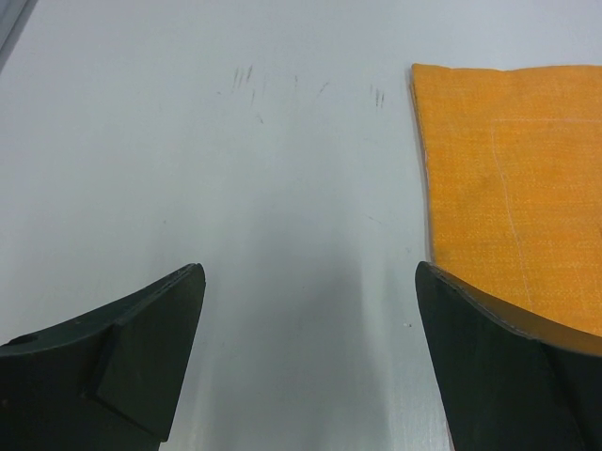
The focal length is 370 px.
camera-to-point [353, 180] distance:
21.6 cm
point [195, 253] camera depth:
19.8 cm
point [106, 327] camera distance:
8.4 cm
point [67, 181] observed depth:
21.5 cm
